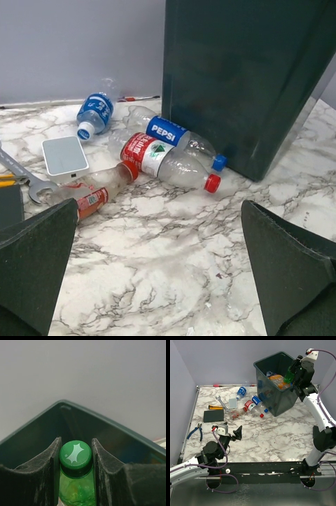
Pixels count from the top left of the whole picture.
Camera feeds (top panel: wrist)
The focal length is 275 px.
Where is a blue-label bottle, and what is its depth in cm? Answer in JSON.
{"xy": [94, 115], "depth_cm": 55.5}
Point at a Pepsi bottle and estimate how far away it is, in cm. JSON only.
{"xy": [169, 133], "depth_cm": 54.0}
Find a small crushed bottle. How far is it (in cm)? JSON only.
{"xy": [94, 196], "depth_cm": 40.7}
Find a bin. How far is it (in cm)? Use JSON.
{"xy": [246, 70], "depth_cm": 42.0}
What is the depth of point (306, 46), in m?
0.354
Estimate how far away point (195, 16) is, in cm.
42.6
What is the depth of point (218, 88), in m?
0.471
